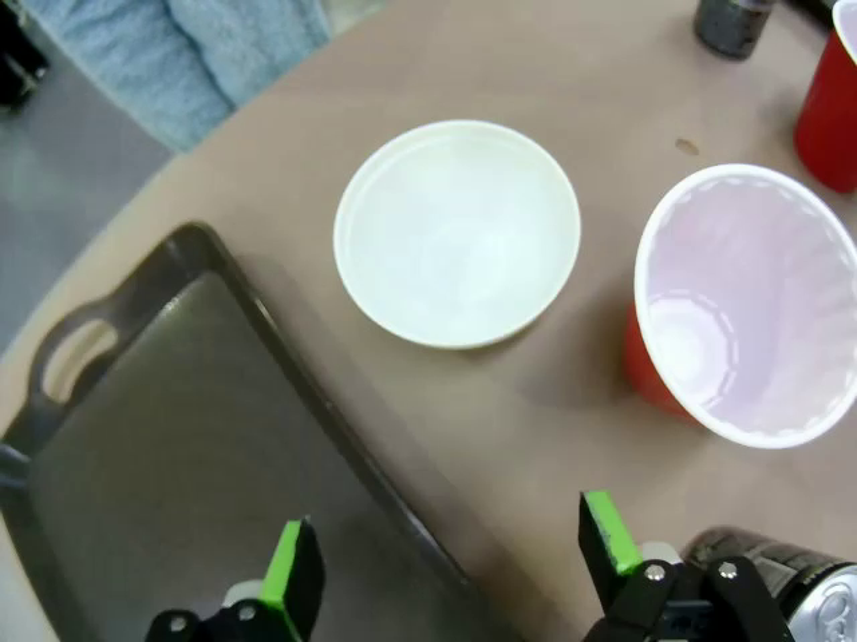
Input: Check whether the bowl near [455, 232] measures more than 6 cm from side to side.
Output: yep
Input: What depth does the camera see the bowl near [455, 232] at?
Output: approx. 25.2 cm
